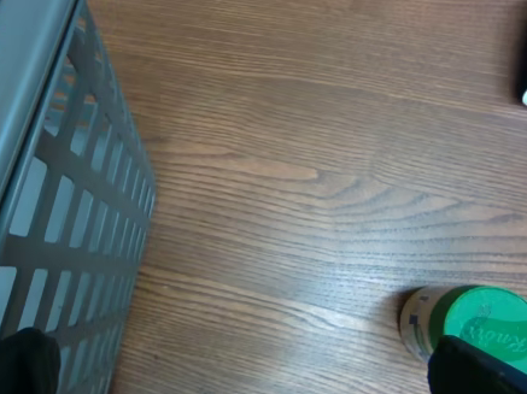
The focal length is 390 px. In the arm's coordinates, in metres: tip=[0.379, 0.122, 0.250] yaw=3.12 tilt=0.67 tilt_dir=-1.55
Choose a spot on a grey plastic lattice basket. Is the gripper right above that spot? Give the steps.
Grey plastic lattice basket: at (3, 187)
Where the gripper would land: (246, 314)
Error right in the image ≈ -0.050 m
Error up in the image ≈ 0.036 m
Image right, in the arm's axes = (cos(yaw), sin(yaw)) = (cos(3.12), sin(3.12)) = (-1.000, 0.022)
Image up, in the arm's axes = (-sin(yaw), cos(yaw)) = (-0.022, -1.000)
Move = error right * image right + error up * image up = -0.050 * (-1.000, 0.022) + 0.036 * (-0.022, -1.000) = (0.049, -0.037) m
Target = tip + move = (0.379, 0.122) + (0.049, -0.037) = (0.428, 0.085) m
Length of the move = sqrt(0.049^2 + (-0.037)^2) = 0.061 m
Lined up (within 0.02 m)? 0.061 >= 0.02, so no
